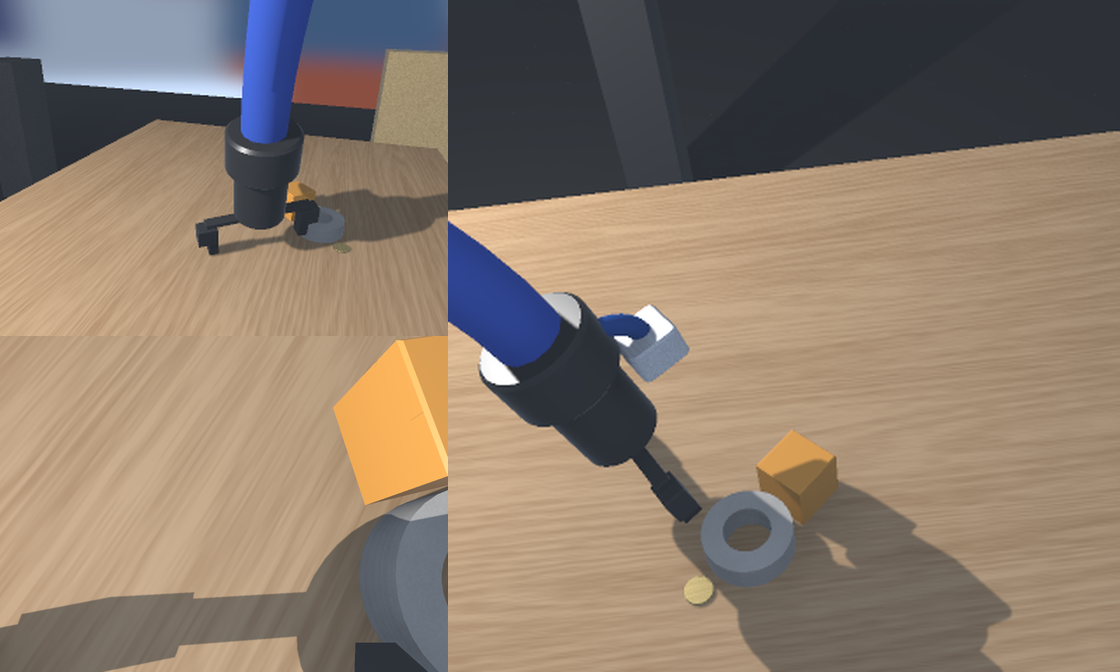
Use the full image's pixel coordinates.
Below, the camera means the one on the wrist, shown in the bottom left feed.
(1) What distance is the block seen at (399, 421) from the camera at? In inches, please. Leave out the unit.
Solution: 3.6
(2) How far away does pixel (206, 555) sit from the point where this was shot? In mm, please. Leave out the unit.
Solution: 104
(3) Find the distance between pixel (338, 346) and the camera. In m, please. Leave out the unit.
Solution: 0.127
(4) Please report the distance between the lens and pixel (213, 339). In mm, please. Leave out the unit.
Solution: 120
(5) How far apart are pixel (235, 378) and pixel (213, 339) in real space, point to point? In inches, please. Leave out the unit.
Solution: 0.7
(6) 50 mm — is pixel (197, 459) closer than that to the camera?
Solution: no
